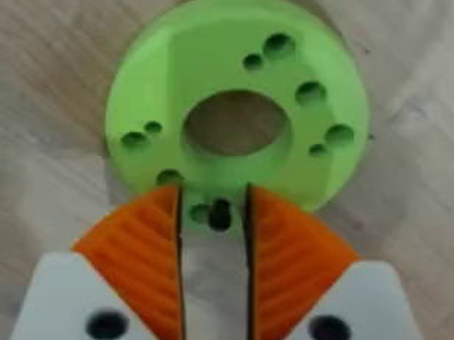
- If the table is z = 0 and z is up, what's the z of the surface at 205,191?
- 19 millimeters
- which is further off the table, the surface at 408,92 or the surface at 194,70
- the surface at 194,70
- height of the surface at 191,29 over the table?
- 20 millimeters
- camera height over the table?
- 175 millimeters
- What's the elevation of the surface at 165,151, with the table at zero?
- 19 millimeters
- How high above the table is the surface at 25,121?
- 0 millimeters
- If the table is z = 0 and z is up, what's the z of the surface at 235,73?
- 20 millimeters
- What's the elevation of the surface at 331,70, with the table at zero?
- 20 millimeters
